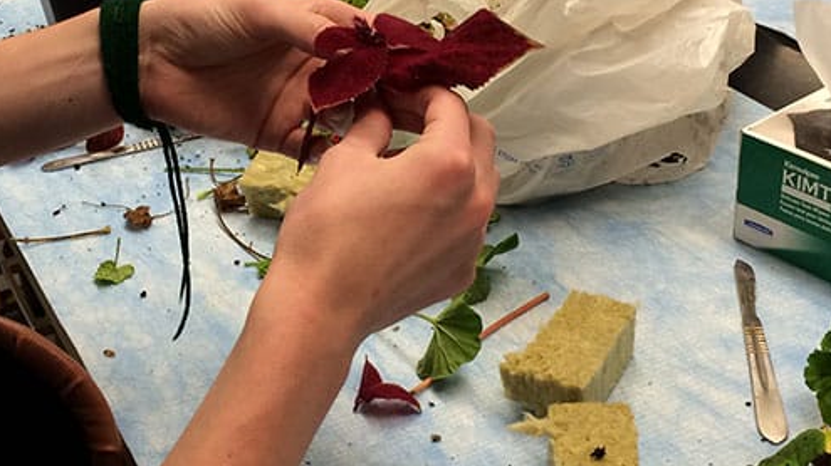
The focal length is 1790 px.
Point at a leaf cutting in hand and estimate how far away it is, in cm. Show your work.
Pixel: (407, 59)
Endpoints: (308, 79), (539, 44)
Apparent span = sqrt((539 - 308)^2 + (79 - 44)^2) = 234 px
True span ≈ 12.3 cm
Distance = focal length * true span / apparent span = 1790 * 12.3 / 234 = 94.1 cm
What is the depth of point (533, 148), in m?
1.095
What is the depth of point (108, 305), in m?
1.099
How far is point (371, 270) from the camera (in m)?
0.835
